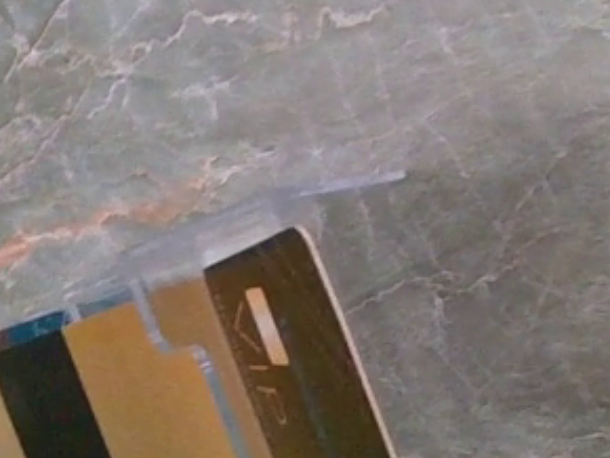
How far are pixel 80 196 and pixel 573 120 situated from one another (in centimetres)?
12.5

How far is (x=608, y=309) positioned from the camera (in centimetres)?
18.2

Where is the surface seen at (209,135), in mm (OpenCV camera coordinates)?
(-23, -23, 207)

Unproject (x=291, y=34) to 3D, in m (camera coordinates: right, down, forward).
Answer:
(-0.003, -0.047, 0.198)

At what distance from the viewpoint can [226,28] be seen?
8.00 inches

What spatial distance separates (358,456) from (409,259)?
0.279 ft

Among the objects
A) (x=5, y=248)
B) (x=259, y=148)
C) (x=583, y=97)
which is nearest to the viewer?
(x=583, y=97)

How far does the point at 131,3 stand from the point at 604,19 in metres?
0.115

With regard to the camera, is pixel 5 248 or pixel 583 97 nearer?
pixel 583 97

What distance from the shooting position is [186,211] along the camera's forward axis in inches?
8.30

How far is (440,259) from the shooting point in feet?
0.632

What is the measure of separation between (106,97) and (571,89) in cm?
11.5

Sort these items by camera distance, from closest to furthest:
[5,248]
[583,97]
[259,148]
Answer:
[583,97] < [259,148] < [5,248]

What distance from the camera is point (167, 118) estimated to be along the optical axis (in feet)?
0.689

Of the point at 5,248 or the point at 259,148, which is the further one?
the point at 5,248

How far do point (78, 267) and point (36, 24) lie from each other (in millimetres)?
64

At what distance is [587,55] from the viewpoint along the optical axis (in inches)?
7.03

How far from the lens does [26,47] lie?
22.0cm

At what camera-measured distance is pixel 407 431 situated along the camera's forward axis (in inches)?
7.82

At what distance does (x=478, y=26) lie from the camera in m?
0.185

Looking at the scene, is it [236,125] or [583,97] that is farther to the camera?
[236,125]

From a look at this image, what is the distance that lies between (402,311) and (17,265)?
0.105 m

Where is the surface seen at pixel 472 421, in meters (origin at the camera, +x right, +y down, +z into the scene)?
(0.040, 0.046, 0.194)
